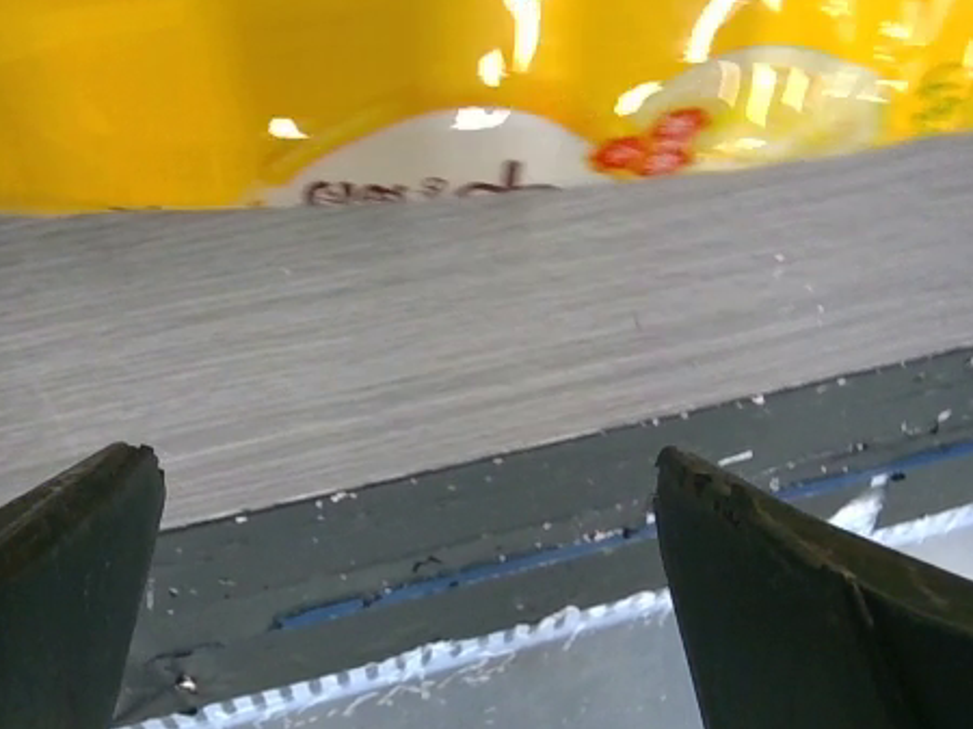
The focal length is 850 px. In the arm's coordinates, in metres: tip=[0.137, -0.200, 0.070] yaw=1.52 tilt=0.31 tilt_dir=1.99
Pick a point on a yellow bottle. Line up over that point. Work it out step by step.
Yellow bottle: at (565, 9)
Where the gripper would land: (335, 270)
Offset right in the picture ≈ 0.018 m
Offset up in the picture ≈ 0.079 m
Picture right, in the arm's axes = (cos(yaw), sin(yaw)) = (cos(1.52), sin(1.52)) = (0.051, 0.999)
Picture up, in the arm's axes = (-sin(yaw), cos(yaw)) = (-0.999, 0.051)
Move = offset right × picture right + offset up × picture up = 0.018 × (0.051, 0.999) + 0.079 × (-0.999, 0.051) = (-0.078, 0.022) m
Target = tip + move = (0.137, -0.200) + (-0.078, 0.022) = (0.059, -0.178) m
Length of the move = √((-0.078)² + 0.022²) = 0.081 m
Lined up before the move (within 0.02 m)? 0.081 ≥ 0.02, so no
